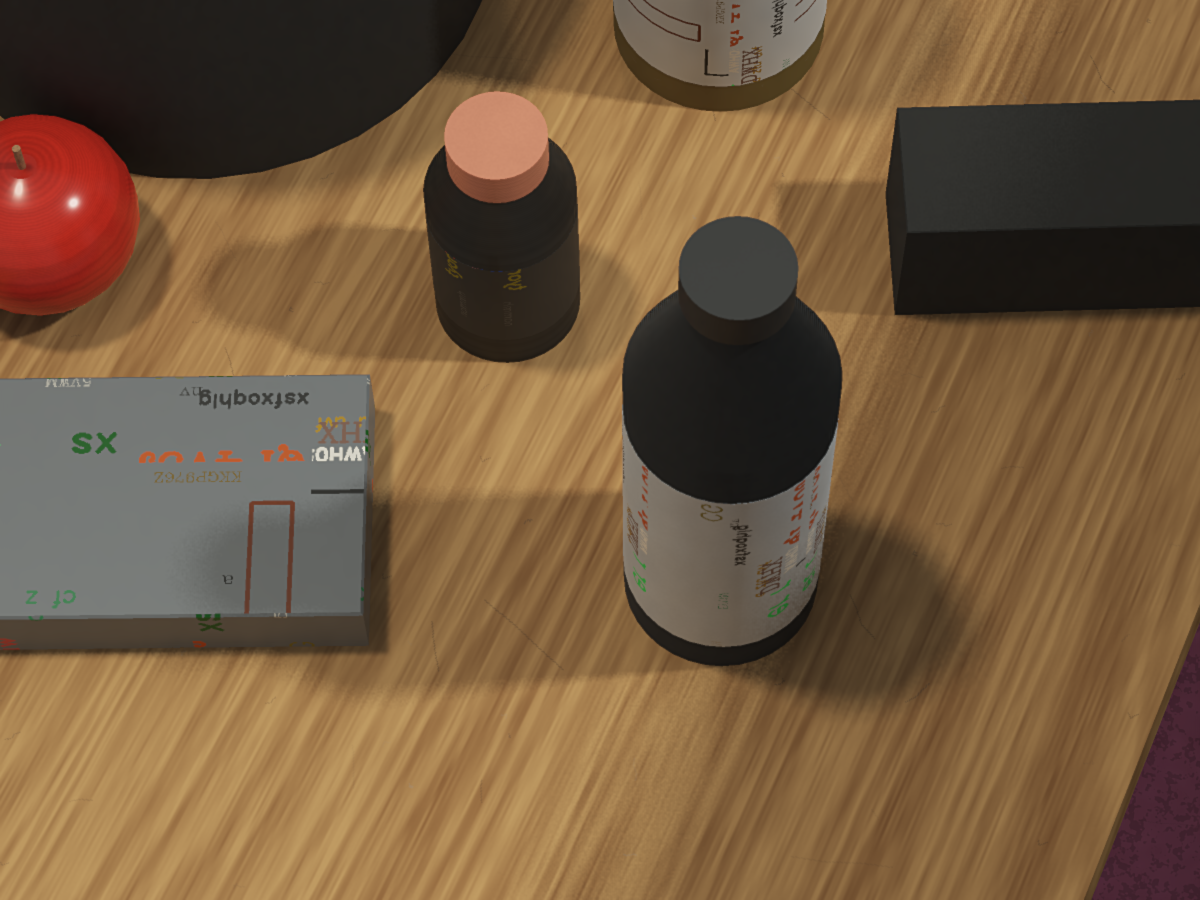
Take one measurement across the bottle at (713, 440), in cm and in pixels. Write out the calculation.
True size ≈ 5.7 cm
Opposite edges: (622, 440), (835, 440)
Apparent size = 835 - 622 = 213 px
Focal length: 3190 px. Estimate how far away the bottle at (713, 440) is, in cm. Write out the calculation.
Distance from the camera = focal length * true size / apparent size = 3190 * 5.7 / 213 = 85.4 cm
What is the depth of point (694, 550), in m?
0.883
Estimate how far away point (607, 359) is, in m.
1.000
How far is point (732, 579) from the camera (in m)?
0.897
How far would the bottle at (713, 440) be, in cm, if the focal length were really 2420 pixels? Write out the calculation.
Distance from the camera = focal length * true size / apparent size = 2420 * 5.7 / 213 = 64.8 cm
